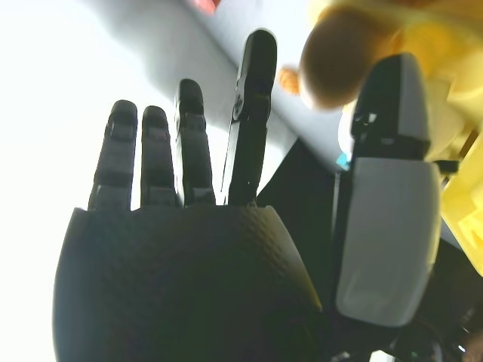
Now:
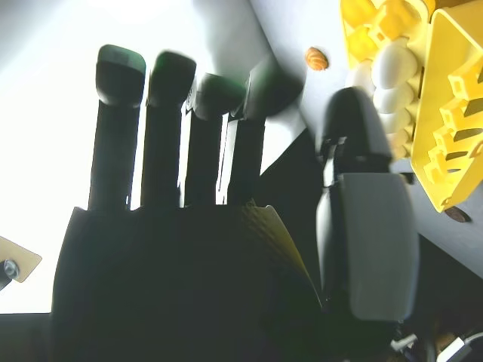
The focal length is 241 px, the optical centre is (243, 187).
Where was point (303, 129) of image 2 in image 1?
[294, 140]
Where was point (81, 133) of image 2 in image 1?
[14, 227]
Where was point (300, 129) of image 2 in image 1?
[292, 140]
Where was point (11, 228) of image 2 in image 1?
out of view
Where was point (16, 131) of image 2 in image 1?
out of view
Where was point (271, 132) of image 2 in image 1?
hidden
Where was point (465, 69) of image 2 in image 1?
out of view
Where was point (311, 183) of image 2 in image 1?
[314, 195]
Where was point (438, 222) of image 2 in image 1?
hidden
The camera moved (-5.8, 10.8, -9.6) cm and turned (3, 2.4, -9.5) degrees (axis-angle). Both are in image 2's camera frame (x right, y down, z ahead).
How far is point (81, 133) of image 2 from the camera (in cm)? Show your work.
In image 1: (14, 227)
Lens distortion: too large to triangulate
Depth by eye ~ 38.9 cm
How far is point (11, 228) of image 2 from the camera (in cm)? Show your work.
In image 1: out of view, so can't triangulate
Depth by eye ~ 40.5 cm
